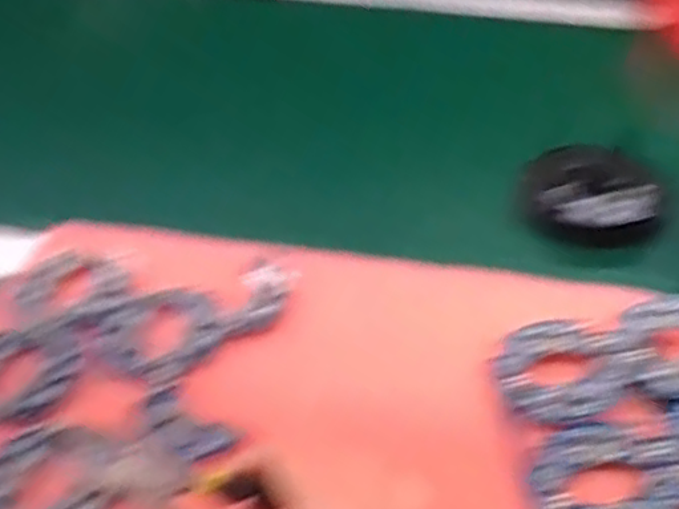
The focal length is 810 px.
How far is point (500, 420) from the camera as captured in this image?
41.0cm

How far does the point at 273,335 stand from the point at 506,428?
0.472 feet

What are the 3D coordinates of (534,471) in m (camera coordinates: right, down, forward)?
(0.094, 0.104, 0.383)

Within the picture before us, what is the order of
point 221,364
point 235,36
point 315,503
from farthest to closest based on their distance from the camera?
point 235,36, point 221,364, point 315,503

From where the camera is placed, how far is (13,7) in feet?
3.242

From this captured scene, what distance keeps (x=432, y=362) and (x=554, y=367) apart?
0.067m

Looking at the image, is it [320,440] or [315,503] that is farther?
[320,440]

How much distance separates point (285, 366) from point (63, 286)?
151 mm

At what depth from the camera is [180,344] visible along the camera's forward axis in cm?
46.2

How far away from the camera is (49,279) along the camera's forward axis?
0.515m

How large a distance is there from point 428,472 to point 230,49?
3.289ft

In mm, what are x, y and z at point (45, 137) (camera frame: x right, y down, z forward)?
(-398, -162, 1187)

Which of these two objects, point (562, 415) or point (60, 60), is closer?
point (562, 415)

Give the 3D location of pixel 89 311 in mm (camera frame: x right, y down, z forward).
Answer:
(-139, 32, 489)

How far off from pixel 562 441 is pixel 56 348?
27.7 centimetres

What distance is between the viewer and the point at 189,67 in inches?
51.59

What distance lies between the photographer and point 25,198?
1.206 m

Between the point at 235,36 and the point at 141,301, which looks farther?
the point at 235,36

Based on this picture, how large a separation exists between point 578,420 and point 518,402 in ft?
0.104

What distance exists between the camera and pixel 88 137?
4.129 ft

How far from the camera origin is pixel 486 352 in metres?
0.441

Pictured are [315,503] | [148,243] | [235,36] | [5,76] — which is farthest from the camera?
[235,36]

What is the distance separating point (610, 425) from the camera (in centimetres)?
39.2
